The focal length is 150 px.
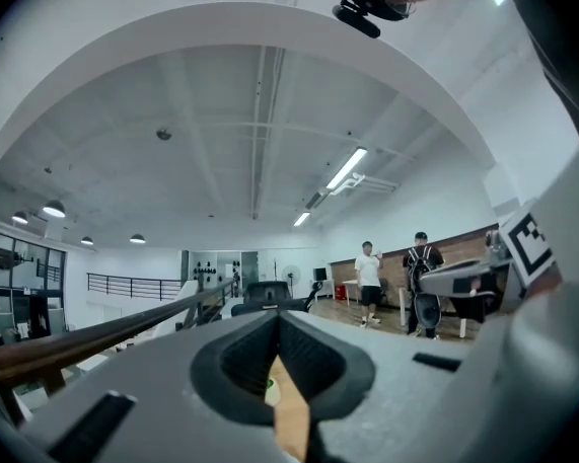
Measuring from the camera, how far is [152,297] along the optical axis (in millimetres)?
3817

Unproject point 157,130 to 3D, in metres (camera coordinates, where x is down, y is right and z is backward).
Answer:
(-1.248, -1.561, -1.261)

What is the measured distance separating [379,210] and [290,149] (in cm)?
275.9

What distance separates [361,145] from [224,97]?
2370 millimetres

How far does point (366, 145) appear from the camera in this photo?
2.425 meters

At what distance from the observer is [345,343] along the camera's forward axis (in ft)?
0.197

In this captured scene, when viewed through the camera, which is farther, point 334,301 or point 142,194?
point 334,301

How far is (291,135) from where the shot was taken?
2.423 meters

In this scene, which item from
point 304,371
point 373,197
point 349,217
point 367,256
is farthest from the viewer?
point 349,217

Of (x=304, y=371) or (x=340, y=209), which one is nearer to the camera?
(x=304, y=371)

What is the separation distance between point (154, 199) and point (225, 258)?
10.165 ft

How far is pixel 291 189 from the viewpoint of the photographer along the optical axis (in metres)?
4.222

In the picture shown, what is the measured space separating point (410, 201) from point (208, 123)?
417.6 centimetres

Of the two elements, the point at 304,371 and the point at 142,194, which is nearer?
the point at 304,371

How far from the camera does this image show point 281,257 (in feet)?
18.463

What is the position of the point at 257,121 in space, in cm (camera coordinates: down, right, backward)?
(-168.7, -46.8, -199.7)

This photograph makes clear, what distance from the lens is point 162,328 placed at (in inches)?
81.78

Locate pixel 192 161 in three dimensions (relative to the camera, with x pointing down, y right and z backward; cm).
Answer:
(-146.6, -198.5, -264.1)

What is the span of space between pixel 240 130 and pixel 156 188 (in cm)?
292.5

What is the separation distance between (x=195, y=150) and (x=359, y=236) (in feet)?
15.543

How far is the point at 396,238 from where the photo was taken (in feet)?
10.669

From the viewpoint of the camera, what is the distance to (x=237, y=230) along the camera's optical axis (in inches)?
213.14

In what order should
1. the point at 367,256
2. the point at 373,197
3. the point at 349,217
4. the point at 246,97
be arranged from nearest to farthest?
the point at 246,97
the point at 367,256
the point at 373,197
the point at 349,217
